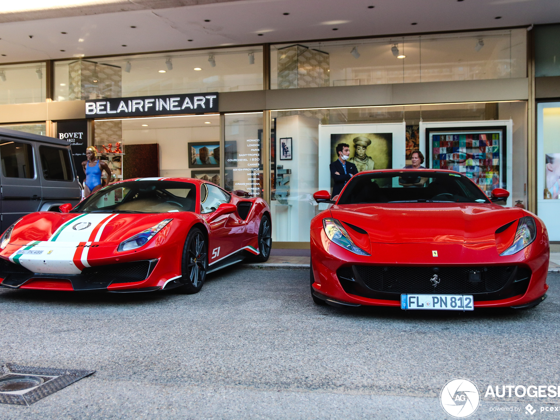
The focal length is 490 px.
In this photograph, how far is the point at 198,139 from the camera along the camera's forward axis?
10.4 meters

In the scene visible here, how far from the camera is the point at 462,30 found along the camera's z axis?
29.8 feet

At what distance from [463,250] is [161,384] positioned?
222 cm

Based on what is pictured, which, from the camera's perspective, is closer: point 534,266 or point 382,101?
point 534,266

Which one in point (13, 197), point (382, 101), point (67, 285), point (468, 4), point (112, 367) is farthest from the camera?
point (382, 101)

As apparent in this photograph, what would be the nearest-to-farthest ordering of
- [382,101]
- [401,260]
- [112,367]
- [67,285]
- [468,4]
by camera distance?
[112,367] < [401,260] < [67,285] < [468,4] < [382,101]

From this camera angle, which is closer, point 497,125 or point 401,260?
point 401,260

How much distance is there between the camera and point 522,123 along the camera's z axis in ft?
29.3

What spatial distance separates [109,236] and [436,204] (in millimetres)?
2959

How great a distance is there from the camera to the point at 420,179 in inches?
203

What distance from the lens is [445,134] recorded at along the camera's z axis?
9242mm

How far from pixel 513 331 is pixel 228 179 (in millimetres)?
7328

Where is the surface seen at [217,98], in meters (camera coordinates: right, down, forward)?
(-1.25, -2.23, 9.85)

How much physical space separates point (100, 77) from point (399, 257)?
9132 mm

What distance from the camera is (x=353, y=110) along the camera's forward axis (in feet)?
31.0

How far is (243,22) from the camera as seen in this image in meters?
8.63

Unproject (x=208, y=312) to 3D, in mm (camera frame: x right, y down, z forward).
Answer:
(-591, 847, 4044)

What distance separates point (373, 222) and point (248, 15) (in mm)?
5644

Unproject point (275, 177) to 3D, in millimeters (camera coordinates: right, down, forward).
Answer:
(-95, -644, 9828)

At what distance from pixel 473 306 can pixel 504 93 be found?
21.7 ft

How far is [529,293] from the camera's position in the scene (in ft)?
11.7

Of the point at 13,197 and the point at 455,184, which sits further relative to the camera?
the point at 13,197

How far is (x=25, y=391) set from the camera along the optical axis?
238 centimetres
